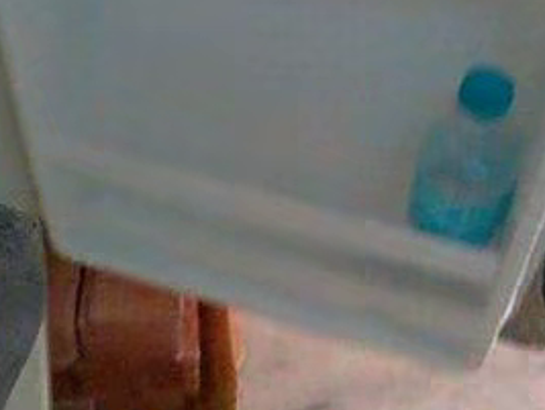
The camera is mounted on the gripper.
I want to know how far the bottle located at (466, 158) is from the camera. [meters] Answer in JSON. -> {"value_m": 0.464}
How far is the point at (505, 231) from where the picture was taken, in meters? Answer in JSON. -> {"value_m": 0.483}
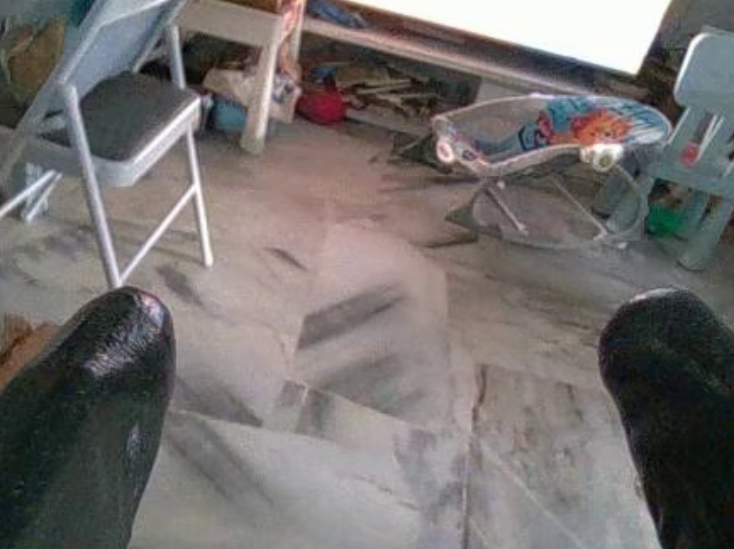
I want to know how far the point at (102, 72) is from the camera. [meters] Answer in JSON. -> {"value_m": 1.104}
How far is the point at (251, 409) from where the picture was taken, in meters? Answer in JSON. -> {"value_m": 1.178}
